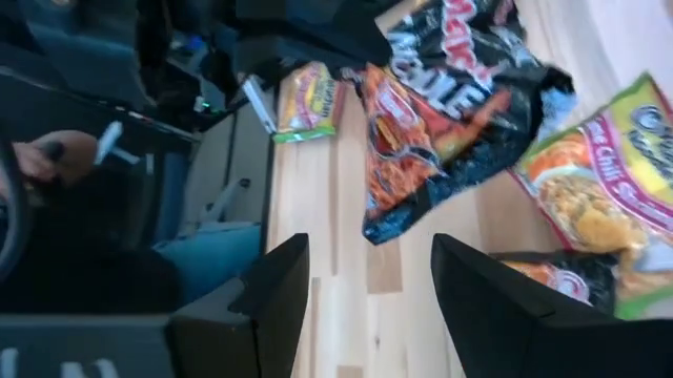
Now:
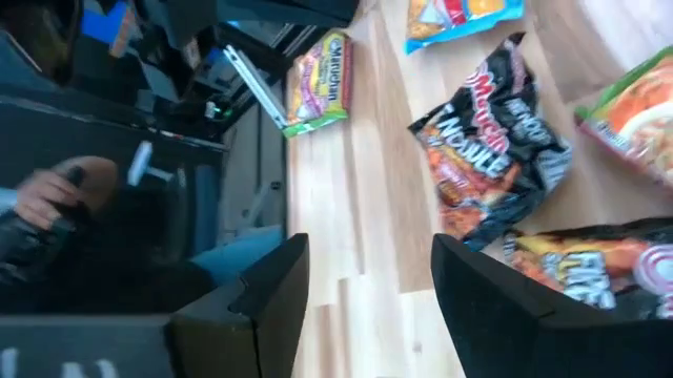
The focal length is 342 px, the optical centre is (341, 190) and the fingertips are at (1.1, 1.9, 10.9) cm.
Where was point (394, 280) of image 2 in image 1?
[364, 283]
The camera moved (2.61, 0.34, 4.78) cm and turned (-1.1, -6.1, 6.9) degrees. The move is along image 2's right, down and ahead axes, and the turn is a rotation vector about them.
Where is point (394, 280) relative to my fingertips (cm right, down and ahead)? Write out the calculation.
In image 1: (364, 283)
Lens distortion: small
With the camera's turn undone = (364, 283) rotated by (1.1, 6.1, -6.9) degrees = (411, 272)
Disparity in x = 411 − 394 = 17 px
Pixels from centre = 411 − 341 = 70 px
Depth = (focal length × move right − pixels from centre × move ahead) / disparity = (342 × 2.61 − 70 × 4.78) / 17 = (892.62 − 334.6) / 17 = 558.02 / 17 = 32.8 cm
Right of the camera = (x − centre x) × depth / focal length = (394 − 341) × 32.8 / 342 = 5.1 cm
Down from the camera = (y − centre y) × depth / focal length = (280 − 190) × 32.8 / 342 = 8.6 cm
From the fingertips = (right, down, depth) − fingertips = (5.1, 8.6, 32.8) − (1.1, 1.9, 10.9) = (4.0, 6.7, 21.9) cm
Between the fingers? no
